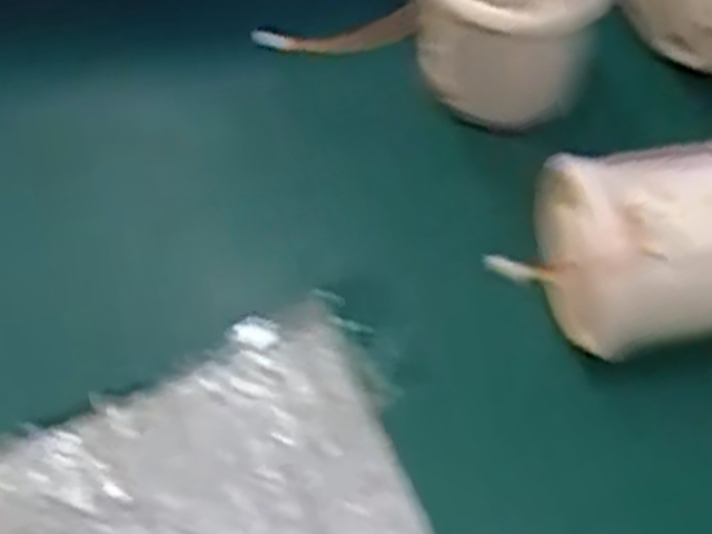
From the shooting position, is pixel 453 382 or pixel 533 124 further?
pixel 533 124

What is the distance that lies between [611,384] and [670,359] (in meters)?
0.02

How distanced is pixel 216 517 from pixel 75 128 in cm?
15.5

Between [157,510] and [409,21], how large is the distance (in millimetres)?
172

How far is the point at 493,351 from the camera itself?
0.36 m

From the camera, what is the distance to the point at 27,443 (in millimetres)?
356

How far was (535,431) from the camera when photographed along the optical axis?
36.1 cm

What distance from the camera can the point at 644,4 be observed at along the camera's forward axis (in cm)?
39.6

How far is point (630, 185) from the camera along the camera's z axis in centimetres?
33.1

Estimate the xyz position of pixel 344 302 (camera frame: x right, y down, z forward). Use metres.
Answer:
(-0.004, 0.011, 0.379)

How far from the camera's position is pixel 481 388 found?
36.1cm

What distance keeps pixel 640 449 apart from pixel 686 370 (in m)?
0.03

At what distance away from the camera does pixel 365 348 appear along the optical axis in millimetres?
368

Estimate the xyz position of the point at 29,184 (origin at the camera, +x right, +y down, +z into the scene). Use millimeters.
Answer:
(-114, -29, 425)

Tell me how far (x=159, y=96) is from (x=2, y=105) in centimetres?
5.5

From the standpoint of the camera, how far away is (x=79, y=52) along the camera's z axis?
0.42 metres

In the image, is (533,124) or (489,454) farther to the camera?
(533,124)

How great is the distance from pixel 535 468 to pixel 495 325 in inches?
1.83

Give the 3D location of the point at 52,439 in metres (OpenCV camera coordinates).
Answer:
(-0.090, 0.051, 0.356)

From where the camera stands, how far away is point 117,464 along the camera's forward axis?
1.167ft

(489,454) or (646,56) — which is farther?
(646,56)
